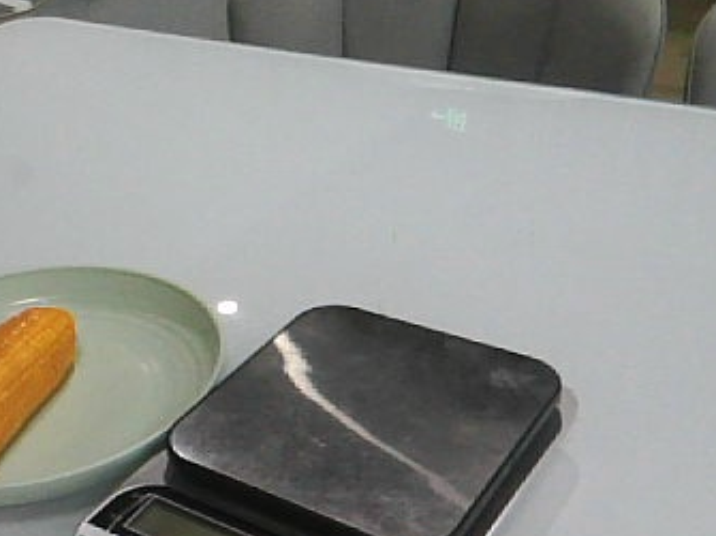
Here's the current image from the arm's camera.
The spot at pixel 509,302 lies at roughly 24.2 inches from the camera.
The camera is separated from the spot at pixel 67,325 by 20.9 inches.
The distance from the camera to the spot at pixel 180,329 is 22.3 inches.
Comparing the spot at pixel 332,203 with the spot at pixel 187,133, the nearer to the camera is the spot at pixel 332,203.
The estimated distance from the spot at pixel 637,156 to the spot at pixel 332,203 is 8.9 inches.
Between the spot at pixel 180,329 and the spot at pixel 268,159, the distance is 10.7 inches.
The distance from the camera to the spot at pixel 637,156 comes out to 31.2 inches.
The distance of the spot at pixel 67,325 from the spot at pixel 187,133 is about 14.0 inches.
